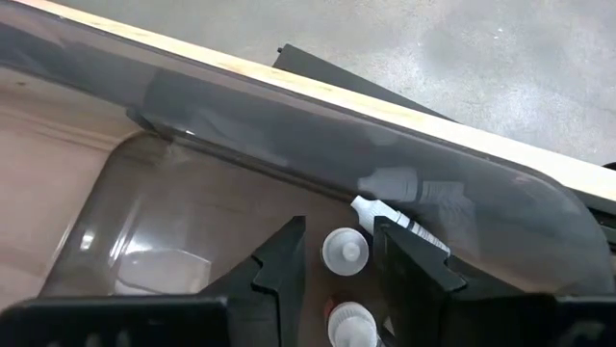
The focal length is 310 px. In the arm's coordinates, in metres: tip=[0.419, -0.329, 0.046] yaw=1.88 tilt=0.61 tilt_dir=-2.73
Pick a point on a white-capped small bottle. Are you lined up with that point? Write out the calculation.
White-capped small bottle: at (345, 251)
Going straight down, the gripper lands at: (342, 229)
Error right in the image ≈ 0.001 m
Error up in the image ≈ -0.008 m
Image right, in the arm's axes = (cos(yaw), sin(yaw)) = (cos(1.88), sin(1.88)) = (-0.304, 0.953)
Image up, in the arm's axes = (-sin(yaw), cos(yaw)) = (-0.953, -0.304)
Move = error right × image right + error up × image up = 0.001 × (-0.304, 0.953) + (-0.008) × (-0.953, -0.304) = (0.007, 0.003) m
Goal = tip + move = (0.419, -0.329) + (0.007, 0.003) = (0.426, -0.326) m
Length of the move = √(0.007² + 0.003²) = 0.008 m
Lined up (within 0.02 m)? 0.008 < 0.02, so yes
